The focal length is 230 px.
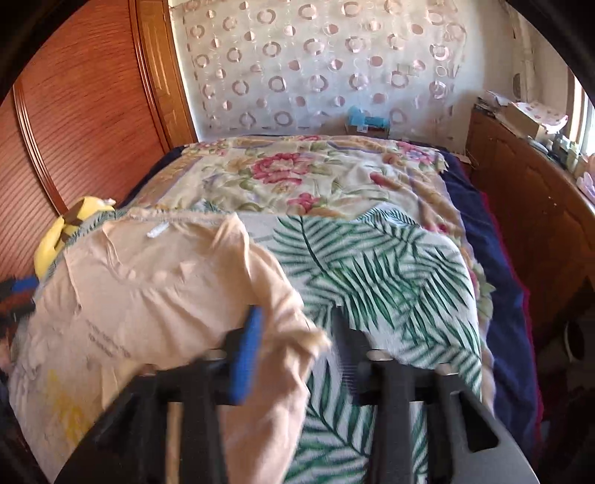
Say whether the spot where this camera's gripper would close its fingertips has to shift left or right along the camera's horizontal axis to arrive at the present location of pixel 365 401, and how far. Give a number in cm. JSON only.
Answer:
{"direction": "right", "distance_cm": 2.3}

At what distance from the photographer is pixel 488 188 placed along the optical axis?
113.4 cm

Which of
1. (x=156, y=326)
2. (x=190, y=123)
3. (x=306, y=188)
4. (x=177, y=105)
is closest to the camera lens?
(x=156, y=326)

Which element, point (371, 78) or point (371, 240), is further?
point (371, 78)

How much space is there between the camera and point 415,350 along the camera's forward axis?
0.474 feet

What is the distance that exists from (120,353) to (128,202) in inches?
35.31

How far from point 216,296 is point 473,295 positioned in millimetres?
236

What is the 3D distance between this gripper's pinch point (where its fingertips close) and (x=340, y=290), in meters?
0.071

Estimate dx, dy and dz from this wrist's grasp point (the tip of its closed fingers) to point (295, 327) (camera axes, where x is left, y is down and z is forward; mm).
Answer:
(1, 6, 3)

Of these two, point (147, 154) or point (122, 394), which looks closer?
point (122, 394)

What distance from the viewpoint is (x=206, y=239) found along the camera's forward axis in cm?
24.5

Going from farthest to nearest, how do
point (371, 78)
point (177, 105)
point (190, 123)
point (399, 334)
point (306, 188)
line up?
point (190, 123)
point (177, 105)
point (371, 78)
point (306, 188)
point (399, 334)

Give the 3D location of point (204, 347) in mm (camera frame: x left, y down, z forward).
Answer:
(71, 71, 159)

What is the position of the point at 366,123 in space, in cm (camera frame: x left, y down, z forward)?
(-51.7, -96.5, 144.3)

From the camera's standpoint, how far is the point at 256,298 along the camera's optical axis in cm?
18.1

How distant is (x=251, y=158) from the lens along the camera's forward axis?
101.0 centimetres

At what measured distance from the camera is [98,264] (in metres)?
0.245

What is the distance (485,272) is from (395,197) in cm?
38.6

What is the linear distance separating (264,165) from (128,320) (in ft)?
2.897

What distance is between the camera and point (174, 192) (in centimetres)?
82.1

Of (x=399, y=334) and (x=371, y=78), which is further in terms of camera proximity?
(x=371, y=78)

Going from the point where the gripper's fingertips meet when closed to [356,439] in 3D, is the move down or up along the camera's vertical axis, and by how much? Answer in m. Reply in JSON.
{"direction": "down", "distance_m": 0.082}

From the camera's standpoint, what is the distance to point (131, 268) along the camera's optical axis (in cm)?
23.3

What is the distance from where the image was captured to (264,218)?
265 millimetres

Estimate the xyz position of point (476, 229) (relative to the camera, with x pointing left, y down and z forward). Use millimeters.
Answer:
(-583, -83, 572)

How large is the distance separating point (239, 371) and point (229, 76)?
212.7cm

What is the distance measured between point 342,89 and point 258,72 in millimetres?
683
